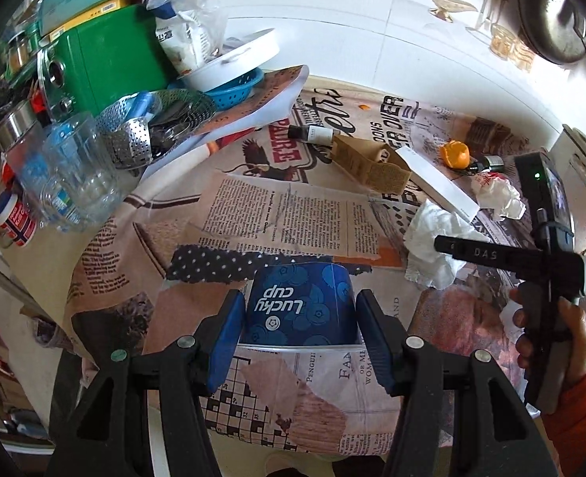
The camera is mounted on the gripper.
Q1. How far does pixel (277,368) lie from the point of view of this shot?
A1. The depth is 18.4 cm.

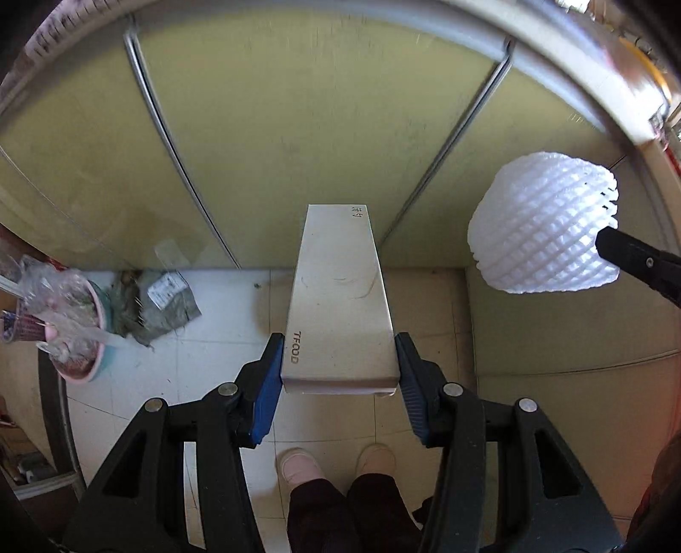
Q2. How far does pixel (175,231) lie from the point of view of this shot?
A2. The depth is 43.3 cm.

